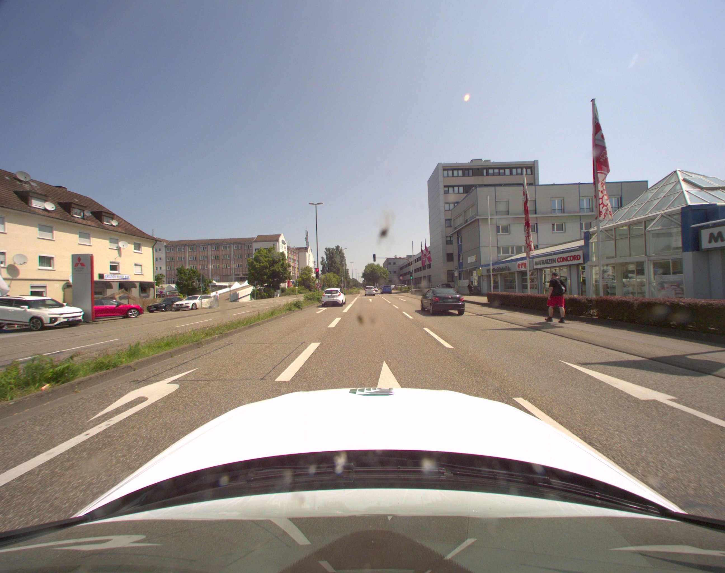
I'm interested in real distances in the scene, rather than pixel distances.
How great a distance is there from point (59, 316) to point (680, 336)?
2587 cm

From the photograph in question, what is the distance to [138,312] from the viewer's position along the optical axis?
20.6 m

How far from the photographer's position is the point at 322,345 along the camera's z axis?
6994 mm

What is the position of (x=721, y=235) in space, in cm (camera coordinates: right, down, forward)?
(1464, -199, 1122)

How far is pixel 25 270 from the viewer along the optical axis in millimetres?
24002

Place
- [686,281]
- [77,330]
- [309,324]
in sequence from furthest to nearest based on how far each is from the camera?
1. [77,330]
2. [686,281]
3. [309,324]

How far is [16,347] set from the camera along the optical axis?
9427 mm

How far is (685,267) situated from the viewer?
1240cm

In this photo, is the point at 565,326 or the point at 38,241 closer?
the point at 565,326

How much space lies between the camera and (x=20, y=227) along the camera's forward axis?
2378cm

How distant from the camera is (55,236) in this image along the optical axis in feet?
86.6

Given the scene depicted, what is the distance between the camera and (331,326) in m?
10.6

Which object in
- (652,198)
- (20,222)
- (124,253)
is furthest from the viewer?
(124,253)

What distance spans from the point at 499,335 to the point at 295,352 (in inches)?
228

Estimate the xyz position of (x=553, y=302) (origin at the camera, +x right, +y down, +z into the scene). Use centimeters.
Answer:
(677, 64, 991)

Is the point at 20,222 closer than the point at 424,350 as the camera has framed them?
No

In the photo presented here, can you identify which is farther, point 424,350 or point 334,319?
point 334,319

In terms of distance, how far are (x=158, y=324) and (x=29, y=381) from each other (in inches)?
527

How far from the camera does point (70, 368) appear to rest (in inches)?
168

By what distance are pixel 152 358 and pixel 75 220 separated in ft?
117

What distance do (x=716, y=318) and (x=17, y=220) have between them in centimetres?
4259

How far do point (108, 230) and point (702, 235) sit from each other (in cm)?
4870

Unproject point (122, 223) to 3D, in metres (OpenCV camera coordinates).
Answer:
(-31.83, -7.84, 35.19)
